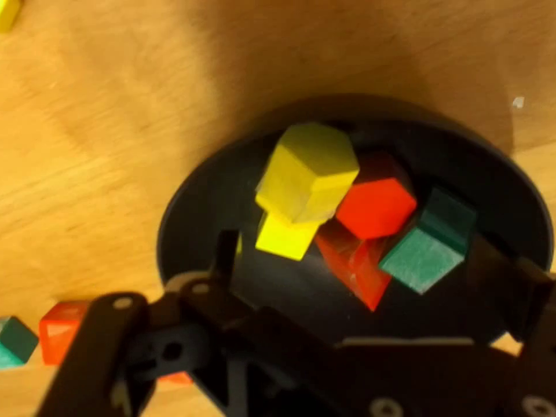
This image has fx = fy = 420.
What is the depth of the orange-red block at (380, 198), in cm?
21.3
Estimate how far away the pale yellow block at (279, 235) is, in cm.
23.3
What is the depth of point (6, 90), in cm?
21.4
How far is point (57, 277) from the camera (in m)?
0.301
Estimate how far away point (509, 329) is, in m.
0.135
